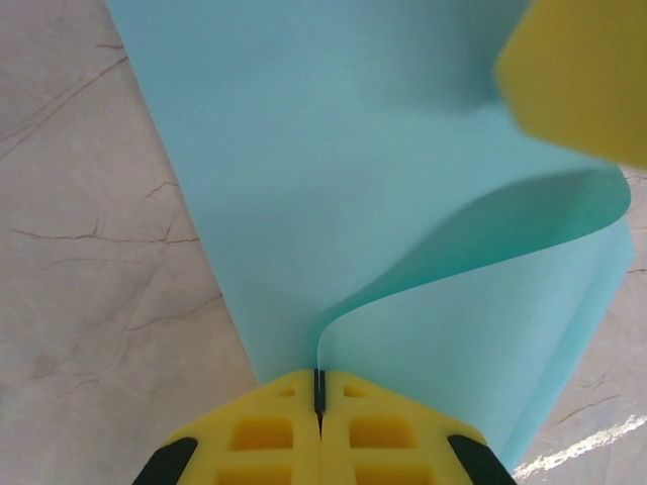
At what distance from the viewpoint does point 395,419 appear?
69 millimetres

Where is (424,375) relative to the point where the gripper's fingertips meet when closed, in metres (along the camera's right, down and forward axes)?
(0.025, -0.003, 0.003)

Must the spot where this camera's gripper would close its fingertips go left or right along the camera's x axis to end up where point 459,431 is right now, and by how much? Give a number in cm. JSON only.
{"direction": "right", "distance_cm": 2.2}

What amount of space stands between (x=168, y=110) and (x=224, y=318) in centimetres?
4.6

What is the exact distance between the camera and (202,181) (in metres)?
0.09

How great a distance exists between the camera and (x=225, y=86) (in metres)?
0.08

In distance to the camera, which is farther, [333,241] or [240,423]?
[333,241]

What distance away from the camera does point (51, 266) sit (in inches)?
3.30

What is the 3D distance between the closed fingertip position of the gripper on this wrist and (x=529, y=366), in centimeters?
5.2

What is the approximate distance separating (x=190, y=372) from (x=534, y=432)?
9.0 centimetres

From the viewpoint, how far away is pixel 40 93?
0.08 m

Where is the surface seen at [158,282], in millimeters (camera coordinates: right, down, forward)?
(-35, 8, 87)

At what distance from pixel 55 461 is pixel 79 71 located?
0.09 meters

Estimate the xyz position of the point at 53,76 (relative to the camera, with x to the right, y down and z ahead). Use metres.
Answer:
(-0.053, -0.034, 0.079)

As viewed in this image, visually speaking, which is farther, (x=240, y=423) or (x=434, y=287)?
(x=434, y=287)

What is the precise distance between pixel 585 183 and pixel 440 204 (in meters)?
0.04

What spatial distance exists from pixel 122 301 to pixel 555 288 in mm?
100

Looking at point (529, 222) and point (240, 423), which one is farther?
point (529, 222)

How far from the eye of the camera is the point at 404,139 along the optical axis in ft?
0.29

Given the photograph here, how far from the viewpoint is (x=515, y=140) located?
0.09 metres

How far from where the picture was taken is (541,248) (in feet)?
0.31

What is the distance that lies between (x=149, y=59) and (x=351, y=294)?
2.60 inches

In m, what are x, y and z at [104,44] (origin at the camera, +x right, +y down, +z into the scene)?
(-0.043, -0.040, 0.079)

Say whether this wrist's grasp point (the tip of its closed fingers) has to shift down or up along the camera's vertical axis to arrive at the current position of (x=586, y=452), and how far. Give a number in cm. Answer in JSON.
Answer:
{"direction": "down", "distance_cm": 2.2}

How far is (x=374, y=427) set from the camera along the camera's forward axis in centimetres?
7.0
